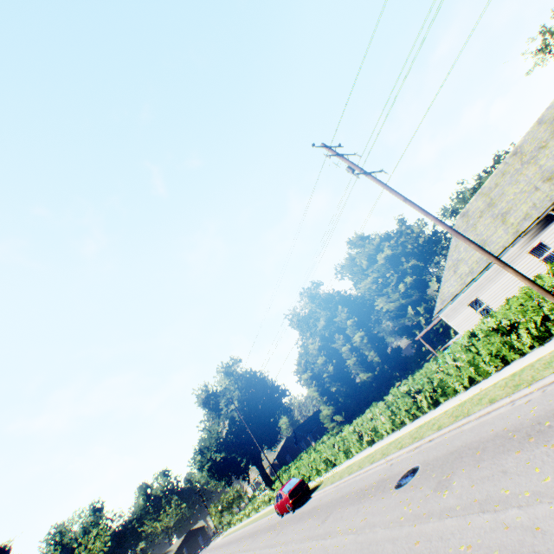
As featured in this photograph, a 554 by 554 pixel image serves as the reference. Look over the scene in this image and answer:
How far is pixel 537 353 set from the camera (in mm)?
9578

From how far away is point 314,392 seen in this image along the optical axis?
39719mm

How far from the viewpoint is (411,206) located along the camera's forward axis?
11117mm

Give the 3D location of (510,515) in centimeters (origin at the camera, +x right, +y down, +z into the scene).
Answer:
(385, 393, 457)

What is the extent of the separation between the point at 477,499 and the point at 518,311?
727cm

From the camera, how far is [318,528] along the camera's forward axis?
12039mm

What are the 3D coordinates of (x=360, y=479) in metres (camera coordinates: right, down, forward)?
(4.13, 10.03, 13.69)

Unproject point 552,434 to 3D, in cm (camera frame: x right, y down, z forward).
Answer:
(545, 313, 548)

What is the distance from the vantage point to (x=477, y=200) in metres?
21.5

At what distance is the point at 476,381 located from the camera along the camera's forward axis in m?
12.8

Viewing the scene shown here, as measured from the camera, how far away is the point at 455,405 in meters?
11.6

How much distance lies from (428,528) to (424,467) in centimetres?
345

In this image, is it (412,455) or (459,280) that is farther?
(459,280)

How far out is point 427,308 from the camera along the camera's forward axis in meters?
45.4

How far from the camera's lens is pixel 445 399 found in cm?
1437

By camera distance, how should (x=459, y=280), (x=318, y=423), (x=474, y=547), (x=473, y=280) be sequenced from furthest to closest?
1. (x=318, y=423)
2. (x=459, y=280)
3. (x=473, y=280)
4. (x=474, y=547)

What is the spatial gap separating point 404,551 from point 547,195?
1889cm

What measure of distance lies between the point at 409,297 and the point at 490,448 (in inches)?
1805

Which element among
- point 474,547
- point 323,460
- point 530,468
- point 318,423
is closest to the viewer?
point 474,547

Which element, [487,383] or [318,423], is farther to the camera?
[318,423]

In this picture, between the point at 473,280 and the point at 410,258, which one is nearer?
the point at 473,280

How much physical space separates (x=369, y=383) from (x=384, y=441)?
3085 centimetres

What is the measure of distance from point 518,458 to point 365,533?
509 centimetres
